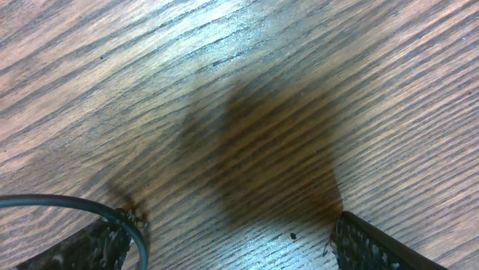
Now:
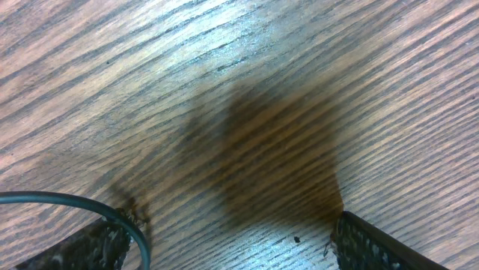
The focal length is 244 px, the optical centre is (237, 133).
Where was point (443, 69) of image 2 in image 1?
[440, 64]
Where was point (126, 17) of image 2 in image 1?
[120, 11]
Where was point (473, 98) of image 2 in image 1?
[469, 94]
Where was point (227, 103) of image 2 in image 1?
[223, 99]
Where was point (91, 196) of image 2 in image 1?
[86, 194]
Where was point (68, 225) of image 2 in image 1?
[62, 222]
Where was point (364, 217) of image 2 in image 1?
[361, 213]
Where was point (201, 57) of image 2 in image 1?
[196, 52]
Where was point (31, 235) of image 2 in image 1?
[25, 232]
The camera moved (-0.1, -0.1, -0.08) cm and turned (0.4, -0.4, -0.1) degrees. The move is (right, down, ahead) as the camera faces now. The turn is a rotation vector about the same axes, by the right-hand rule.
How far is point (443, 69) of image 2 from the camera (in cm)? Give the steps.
Same point in image 1: (440, 64)
Lens distortion: small
Corrected for the turn = (440, 64) rotated by (-0.4, 0.4, 0.1) degrees = (443, 66)
Disparity in y = 66 - 69 = -3 px, too small to triangulate
Depth by eye ≈ 8.7 cm
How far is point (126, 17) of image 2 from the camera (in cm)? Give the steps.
Same point in image 1: (120, 11)
Lens distortion: small
Corrected for the turn = (120, 11) rotated by (-0.4, 0.4, 0.1) degrees = (123, 13)
Disparity in y = 13 - 17 = -4 px, too small to triangulate
Depth by eye ≈ 8.7 cm
